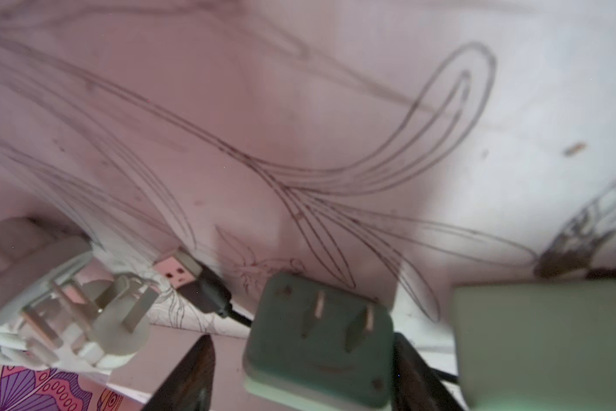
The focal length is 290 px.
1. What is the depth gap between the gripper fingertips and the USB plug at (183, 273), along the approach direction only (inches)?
approximately 0.7 inches
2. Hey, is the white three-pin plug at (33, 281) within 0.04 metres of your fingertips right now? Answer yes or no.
no
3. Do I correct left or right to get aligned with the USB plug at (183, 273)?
left
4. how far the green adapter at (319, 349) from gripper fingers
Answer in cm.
approximately 1.3 centimetres
